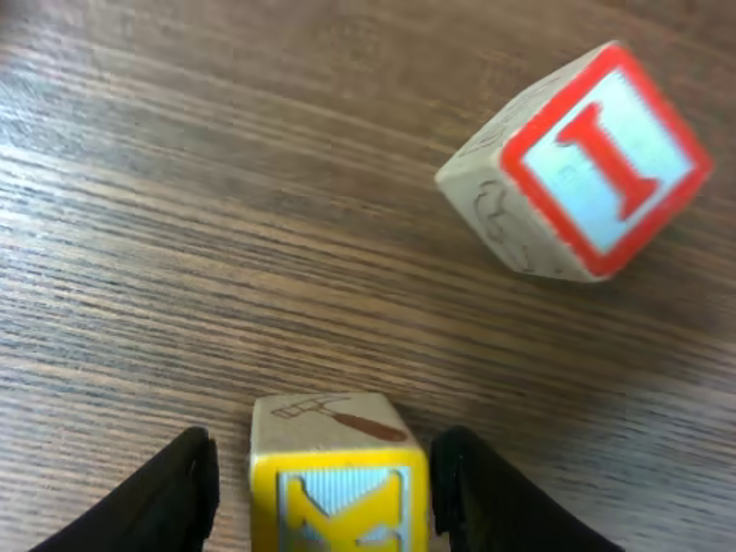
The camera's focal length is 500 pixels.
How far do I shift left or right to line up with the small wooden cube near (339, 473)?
right by 0.2 centimeters
